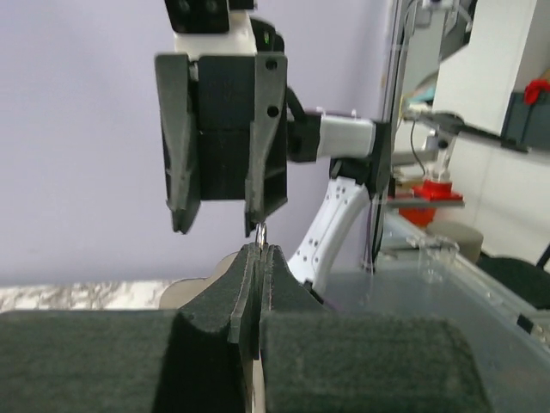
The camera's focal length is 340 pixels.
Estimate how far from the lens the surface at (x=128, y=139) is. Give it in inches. 27.5in or so.
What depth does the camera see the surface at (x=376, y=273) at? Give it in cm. I'd say 84.6cm.
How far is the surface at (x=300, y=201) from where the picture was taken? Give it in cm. Its depth is about 81.1cm.
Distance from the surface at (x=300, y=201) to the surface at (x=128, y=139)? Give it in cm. approx 40.3cm
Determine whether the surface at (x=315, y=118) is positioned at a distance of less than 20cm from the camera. Nope.
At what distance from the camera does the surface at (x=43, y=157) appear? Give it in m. I'd estimate 0.682m.
